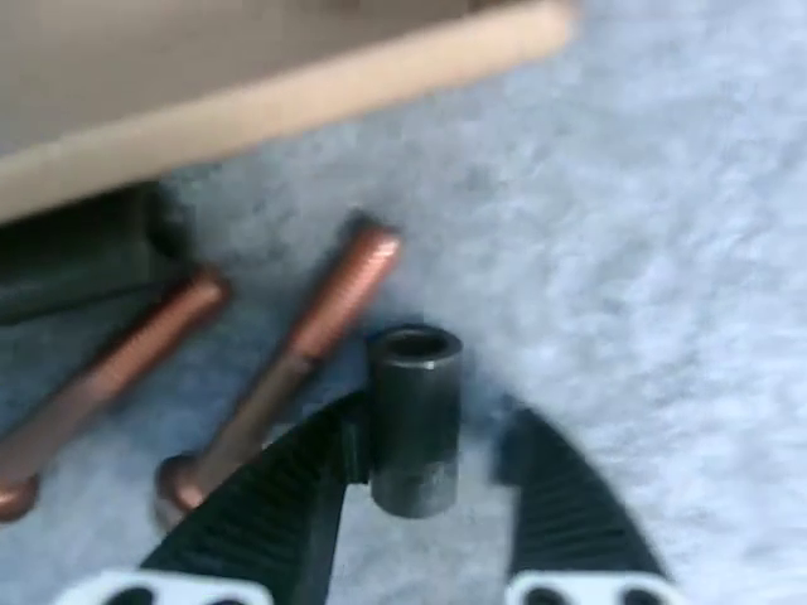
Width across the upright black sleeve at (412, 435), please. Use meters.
0.017 m
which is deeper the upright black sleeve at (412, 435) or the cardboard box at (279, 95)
the upright black sleeve
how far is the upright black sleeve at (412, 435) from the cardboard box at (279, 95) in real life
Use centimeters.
7.1 cm
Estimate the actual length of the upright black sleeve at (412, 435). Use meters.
0.037 m
